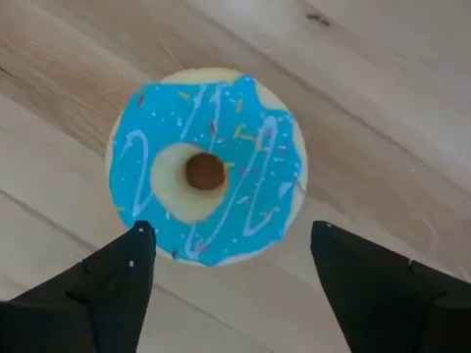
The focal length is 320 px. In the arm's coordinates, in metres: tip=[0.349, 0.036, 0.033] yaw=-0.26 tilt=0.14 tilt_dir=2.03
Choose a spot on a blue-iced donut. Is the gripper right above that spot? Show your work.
Blue-iced donut: pixel (203, 172)
Going straight down, the gripper lands at: (233, 216)
Gap right in the image: about -0.012 m
Gap up in the image: about 0.015 m
Image right, in the arm's axes = (cos(yaw), sin(yaw)) = (cos(-0.26), sin(-0.26)) = (0.966, -0.257)
Image up, in the arm's axes = (-sin(yaw), cos(yaw)) = (0.257, 0.966)
Move = gap right * image right + gap up * image up = -0.012 * (0.966, -0.257) + 0.015 * (0.257, 0.966) = (-0.008, 0.018) m
Target = tip + move = (0.349, 0.036) + (-0.008, 0.018) = (0.341, 0.054) m
Length of the move = sqrt((-0.008)^2 + 0.018^2) = 0.01970 m
Lined up (within 0.02 m)? 0.01970 < 0.02, so yes
